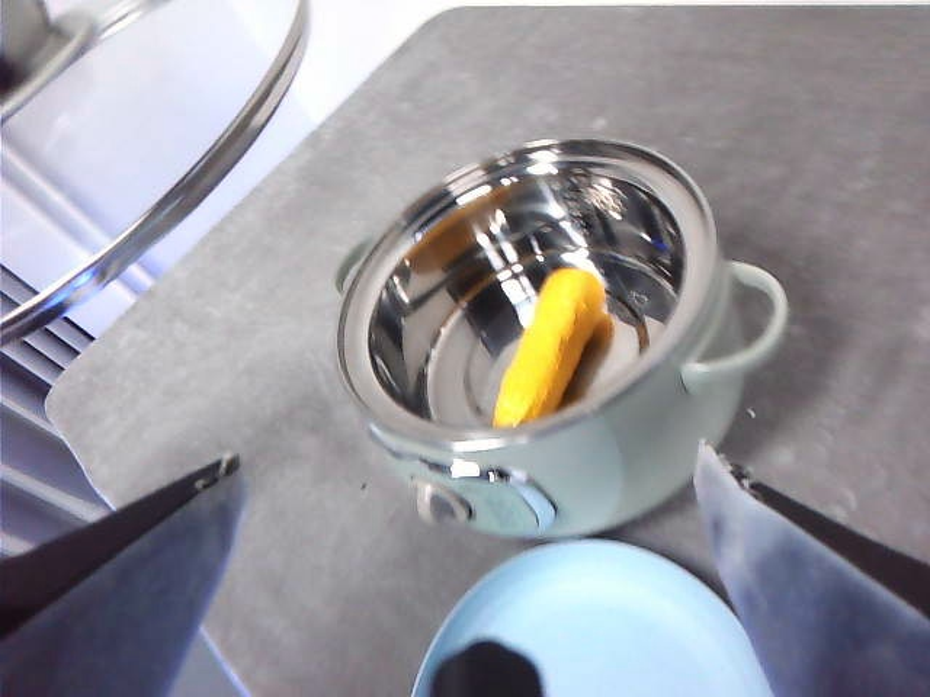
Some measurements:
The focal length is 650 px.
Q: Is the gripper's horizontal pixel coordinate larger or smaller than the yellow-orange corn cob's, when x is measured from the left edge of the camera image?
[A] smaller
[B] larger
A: A
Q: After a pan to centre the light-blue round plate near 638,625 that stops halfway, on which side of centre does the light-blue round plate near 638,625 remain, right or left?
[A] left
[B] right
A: B
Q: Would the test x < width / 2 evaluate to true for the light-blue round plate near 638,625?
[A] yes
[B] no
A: B
